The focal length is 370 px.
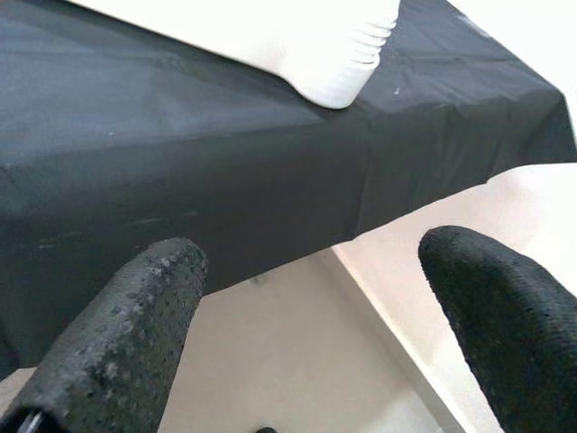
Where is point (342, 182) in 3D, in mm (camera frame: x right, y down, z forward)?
(42, -27, 306)

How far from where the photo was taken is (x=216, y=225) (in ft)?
0.803

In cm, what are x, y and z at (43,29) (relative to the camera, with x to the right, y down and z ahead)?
(-15.1, -11.4, 22.4)

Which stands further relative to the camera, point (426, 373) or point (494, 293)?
point (426, 373)

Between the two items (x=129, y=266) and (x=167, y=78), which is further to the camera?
(x=167, y=78)

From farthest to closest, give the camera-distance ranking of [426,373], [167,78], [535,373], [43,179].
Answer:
1. [426,373]
2. [167,78]
3. [43,179]
4. [535,373]

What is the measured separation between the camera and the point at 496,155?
47.3cm

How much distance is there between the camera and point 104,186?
0.189 metres

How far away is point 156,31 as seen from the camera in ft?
0.827

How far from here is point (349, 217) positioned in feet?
1.116

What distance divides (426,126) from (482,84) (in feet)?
0.510

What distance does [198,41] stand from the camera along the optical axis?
0.258 metres

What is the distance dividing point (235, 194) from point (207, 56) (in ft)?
0.367

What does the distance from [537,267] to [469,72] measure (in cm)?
46.0

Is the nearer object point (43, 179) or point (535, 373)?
point (535, 373)

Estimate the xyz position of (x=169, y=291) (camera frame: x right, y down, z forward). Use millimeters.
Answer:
(-25, 15, 75)

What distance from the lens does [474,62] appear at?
49.3 centimetres

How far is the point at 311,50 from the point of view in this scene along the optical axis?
26.3 cm

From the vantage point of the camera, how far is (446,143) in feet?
1.269

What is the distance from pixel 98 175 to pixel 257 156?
95 mm

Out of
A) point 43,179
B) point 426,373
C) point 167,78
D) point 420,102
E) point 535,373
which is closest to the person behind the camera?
point 535,373

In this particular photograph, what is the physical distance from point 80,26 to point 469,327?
0.917ft

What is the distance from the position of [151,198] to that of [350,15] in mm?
172
